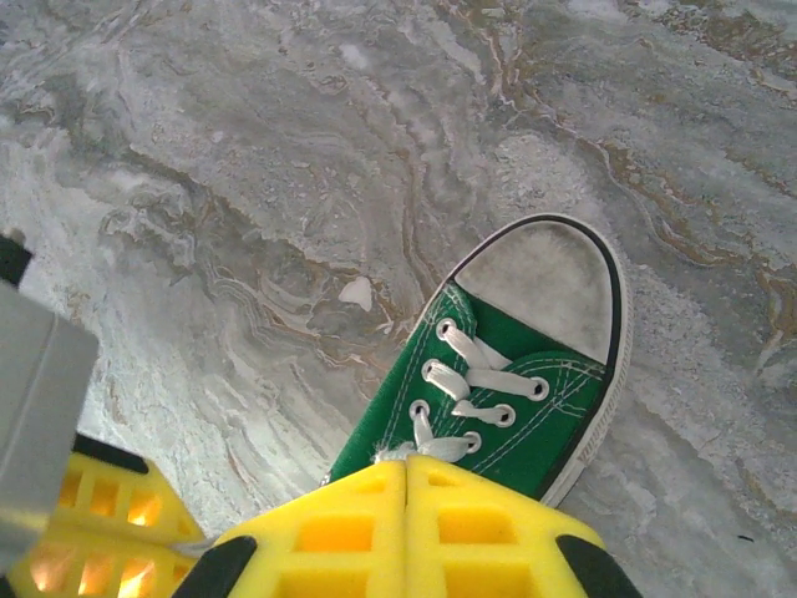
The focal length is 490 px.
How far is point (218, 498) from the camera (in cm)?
25.4
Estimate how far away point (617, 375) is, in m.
0.192
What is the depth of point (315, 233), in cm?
29.4
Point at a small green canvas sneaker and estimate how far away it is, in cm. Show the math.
Pixel: (502, 385)
Opposite edges: (415, 327), (603, 437)
Apparent size = sqrt((603 - 415)^2 + (437 - 327)^2) = 218 px
Physical size ≈ 8.8 cm
Distance = focal length * physical size / apparent size = 490 * 8.8 / 218 = 19.8 cm
